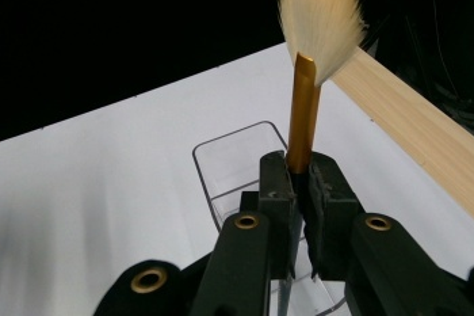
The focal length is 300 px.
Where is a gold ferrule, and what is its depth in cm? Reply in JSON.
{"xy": [306, 91], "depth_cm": 8.4}
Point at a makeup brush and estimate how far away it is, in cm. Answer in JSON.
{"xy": [320, 14], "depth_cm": 7.8}
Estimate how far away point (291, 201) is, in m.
0.075
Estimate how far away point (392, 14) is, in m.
1.234
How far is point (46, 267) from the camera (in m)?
0.272
